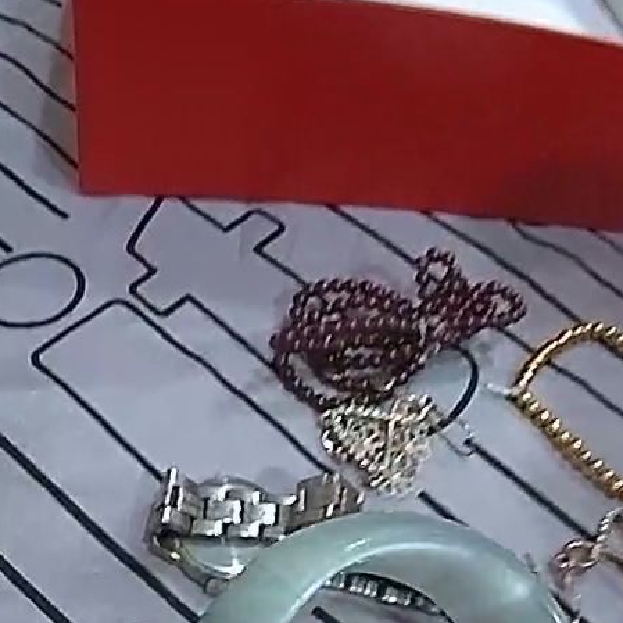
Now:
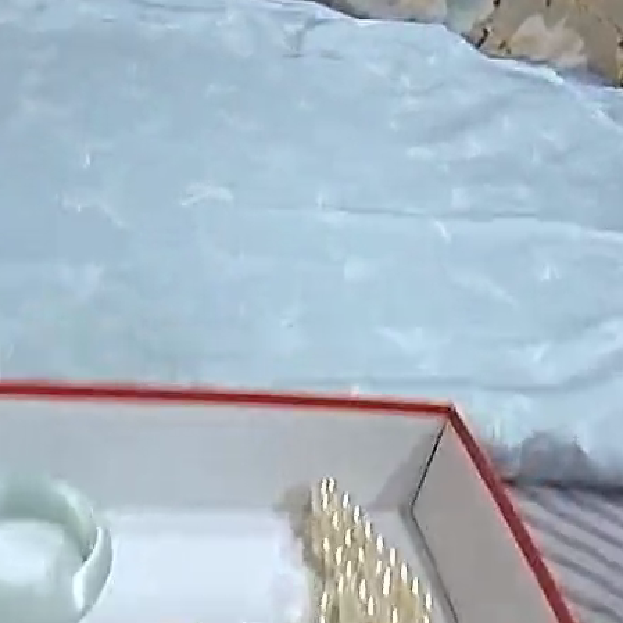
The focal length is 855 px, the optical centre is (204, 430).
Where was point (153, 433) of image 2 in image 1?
out of view
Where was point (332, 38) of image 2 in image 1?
out of view
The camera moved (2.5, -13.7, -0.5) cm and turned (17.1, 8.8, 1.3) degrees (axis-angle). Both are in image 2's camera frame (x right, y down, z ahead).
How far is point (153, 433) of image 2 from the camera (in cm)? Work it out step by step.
In image 1: out of view, so can't triangulate
Depth by eye ≈ 35.8 cm
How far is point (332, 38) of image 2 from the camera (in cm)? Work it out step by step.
In image 1: out of view, so can't triangulate
Depth by eye ≈ 96.3 cm
